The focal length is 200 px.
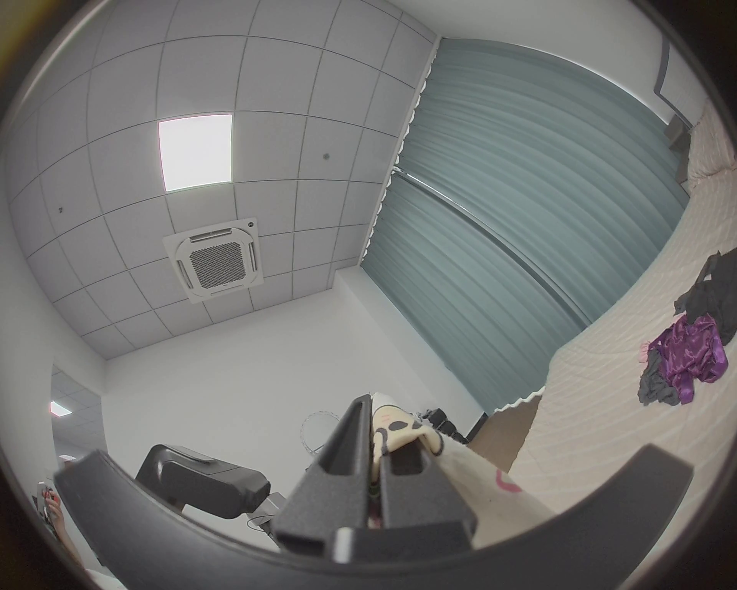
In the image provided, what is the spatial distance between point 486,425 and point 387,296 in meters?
2.17

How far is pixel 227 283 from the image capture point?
2019 millimetres

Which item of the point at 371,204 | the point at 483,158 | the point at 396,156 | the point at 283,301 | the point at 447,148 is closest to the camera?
the point at 483,158

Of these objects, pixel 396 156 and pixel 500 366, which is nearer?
pixel 500 366

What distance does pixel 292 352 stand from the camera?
240.3cm

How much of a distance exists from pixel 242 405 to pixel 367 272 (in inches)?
99.60

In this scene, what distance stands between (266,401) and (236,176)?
227.4 centimetres

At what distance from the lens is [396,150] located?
2.04 meters

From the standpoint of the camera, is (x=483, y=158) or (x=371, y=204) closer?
(x=483, y=158)

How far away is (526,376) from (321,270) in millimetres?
2903

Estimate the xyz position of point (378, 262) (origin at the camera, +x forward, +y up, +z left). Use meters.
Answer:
(2.930, 0.490, -0.154)

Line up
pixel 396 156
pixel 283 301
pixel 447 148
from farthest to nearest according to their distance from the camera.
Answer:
pixel 283 301
pixel 396 156
pixel 447 148

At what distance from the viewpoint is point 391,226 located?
8.305 feet

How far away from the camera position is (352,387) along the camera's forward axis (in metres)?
2.30

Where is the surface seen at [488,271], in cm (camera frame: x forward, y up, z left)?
(171.2, 22.3, -114.3)

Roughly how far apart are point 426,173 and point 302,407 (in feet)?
9.53

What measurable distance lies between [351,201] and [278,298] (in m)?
1.69

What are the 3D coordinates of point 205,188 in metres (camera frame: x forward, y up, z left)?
(1.243, 0.888, 1.361)

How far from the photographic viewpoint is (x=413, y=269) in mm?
2447

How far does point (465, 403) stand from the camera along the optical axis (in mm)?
2099

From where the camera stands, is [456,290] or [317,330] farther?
[317,330]

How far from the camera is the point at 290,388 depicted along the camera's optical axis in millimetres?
2092

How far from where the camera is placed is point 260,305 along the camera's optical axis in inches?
103.73
